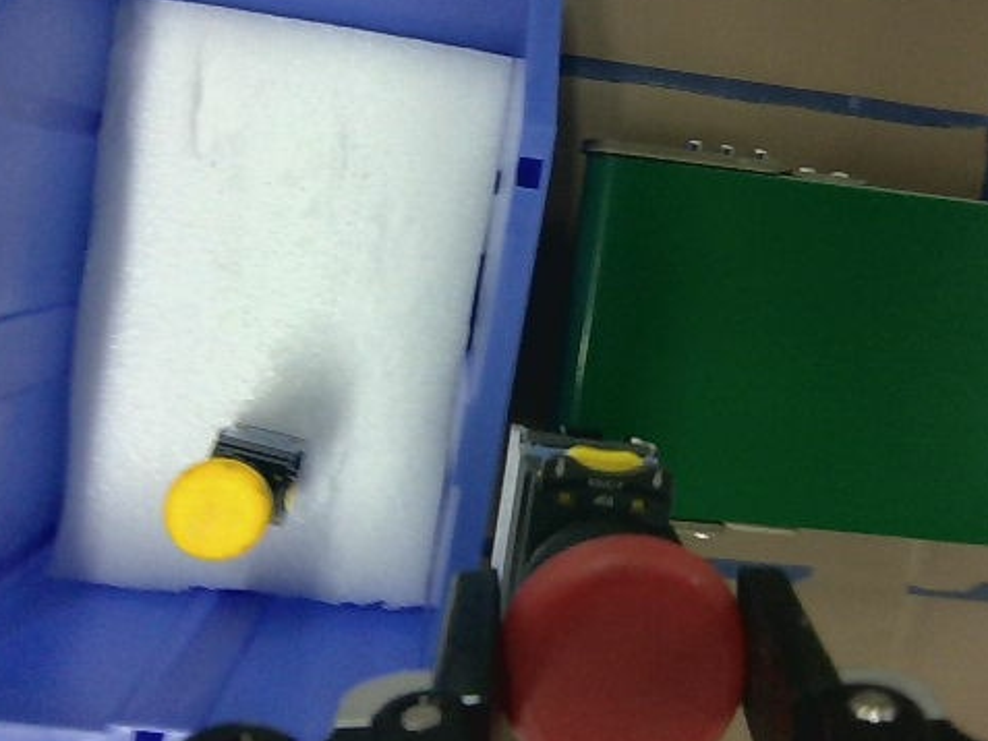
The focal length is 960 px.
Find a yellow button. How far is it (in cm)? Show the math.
Pixel: (220, 501)
Opposite edges: (170, 534), (266, 486)
Size in pixels = sqrt((266 - 170)^2 + (534 - 486)^2) = 107 px
Actual size: about 4.1 cm
Distance from the camera = focal length * actual size / size in pixels = 960 * 4.1 / 107 = 36.8 cm
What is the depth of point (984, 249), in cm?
41.4
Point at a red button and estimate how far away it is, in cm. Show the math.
Pixel: (622, 630)
Opposite edges: (506, 657), (744, 657)
Size in pixels = 744 - 506 = 238 px
Actual size: about 3.4 cm
Distance from the camera = focal length * actual size / size in pixels = 960 * 3.4 / 238 = 13.7 cm
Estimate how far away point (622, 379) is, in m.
0.396
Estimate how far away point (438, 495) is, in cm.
43.1
